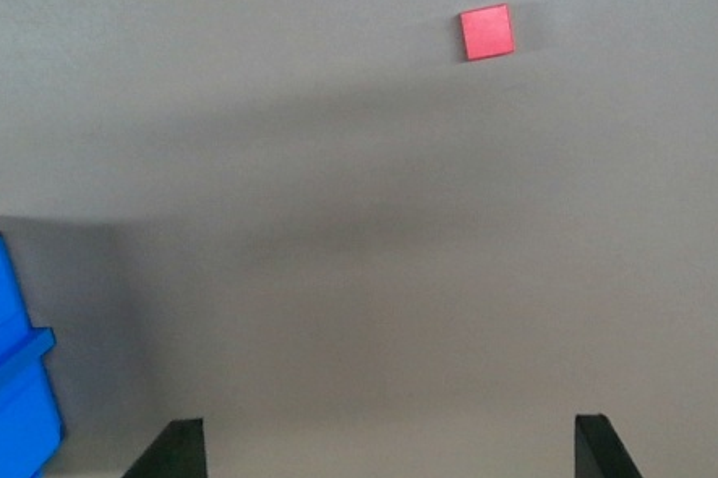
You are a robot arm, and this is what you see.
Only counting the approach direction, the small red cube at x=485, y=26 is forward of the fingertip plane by 12.5 in.
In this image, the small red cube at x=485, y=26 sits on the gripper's right.
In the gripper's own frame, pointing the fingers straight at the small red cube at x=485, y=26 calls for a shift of 2.1 in right and 6.0 in up.
